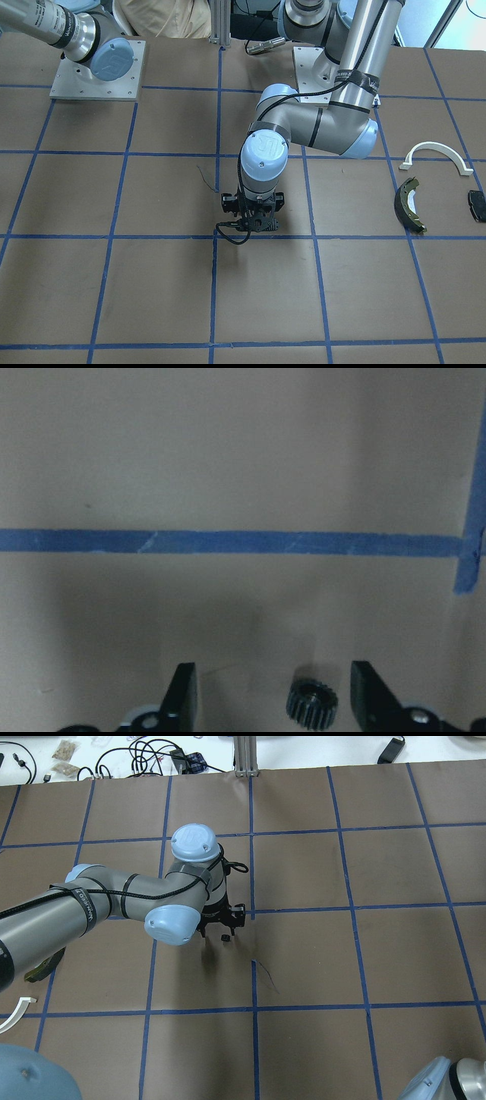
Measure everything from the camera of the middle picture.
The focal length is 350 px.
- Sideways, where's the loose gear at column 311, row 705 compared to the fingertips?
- 16 mm right, approximately.
